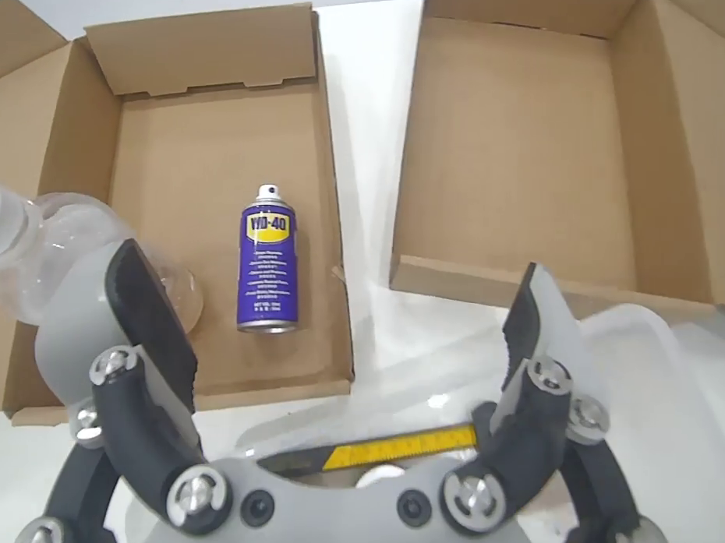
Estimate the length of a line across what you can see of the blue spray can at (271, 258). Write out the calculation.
Physical span ≈ 4.0 cm
Edge pixels: (240, 258), (296, 258)
Span in the image = 296 - 240 = 56 px
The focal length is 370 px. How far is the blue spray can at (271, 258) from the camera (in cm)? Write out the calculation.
Distance = focal length · physical span / span in the image = 370 · 4.0 / 56 = 26.4 cm
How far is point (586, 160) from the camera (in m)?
0.34
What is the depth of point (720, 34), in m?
0.34
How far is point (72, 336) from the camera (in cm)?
9.1
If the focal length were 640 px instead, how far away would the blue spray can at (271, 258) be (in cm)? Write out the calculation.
Distance = focal length · physical span / span in the image = 640 · 4.0 / 56 = 45.7 cm
